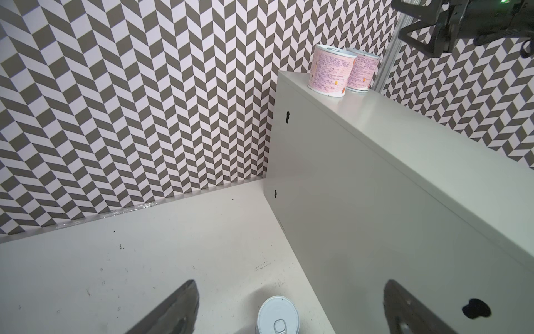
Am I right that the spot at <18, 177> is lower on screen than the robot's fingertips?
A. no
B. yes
A. no
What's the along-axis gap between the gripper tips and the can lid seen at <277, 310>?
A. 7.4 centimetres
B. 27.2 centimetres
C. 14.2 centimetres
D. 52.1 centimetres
C. 14.2 centimetres
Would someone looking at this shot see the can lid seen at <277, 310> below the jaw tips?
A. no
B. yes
B. yes
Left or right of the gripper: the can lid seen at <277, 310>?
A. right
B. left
B. left
